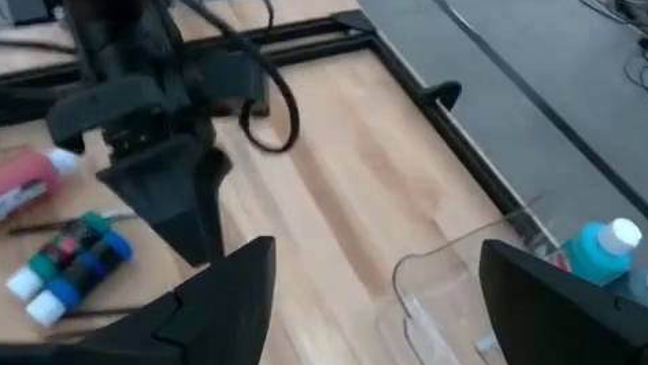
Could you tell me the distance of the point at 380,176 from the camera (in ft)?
1.94

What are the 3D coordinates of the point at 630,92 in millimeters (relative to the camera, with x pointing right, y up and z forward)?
(1656, 484, 2326)

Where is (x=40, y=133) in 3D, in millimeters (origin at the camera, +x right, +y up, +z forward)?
(-343, 59, 544)

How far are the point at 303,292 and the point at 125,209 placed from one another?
8.69 inches

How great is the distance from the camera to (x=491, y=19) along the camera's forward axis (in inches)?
97.75

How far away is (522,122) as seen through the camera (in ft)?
6.67

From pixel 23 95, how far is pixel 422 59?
191.6cm

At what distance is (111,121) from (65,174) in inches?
13.44

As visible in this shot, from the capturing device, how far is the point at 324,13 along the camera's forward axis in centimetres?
77.5

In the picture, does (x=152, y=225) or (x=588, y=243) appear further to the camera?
(x=588, y=243)

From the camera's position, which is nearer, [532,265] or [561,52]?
[532,265]

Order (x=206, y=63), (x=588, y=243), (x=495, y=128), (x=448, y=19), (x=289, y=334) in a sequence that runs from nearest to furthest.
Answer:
(x=206, y=63)
(x=588, y=243)
(x=289, y=334)
(x=495, y=128)
(x=448, y=19)

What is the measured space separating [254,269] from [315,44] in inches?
26.07

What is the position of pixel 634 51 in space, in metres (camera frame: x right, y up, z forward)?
(1.858, 0.782, 2.572)

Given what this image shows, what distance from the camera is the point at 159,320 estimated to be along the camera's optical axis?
0.216ft

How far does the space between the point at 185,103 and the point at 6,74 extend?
16.13 inches

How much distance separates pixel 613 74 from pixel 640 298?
2505 mm

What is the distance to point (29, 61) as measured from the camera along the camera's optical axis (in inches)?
23.65

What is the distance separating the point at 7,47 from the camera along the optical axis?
60.9 centimetres

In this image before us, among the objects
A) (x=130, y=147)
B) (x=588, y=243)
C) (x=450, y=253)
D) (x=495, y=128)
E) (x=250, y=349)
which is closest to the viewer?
(x=250, y=349)

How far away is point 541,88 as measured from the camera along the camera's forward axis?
2.21 metres

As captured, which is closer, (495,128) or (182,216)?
(182,216)

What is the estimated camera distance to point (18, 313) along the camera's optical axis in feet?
1.40
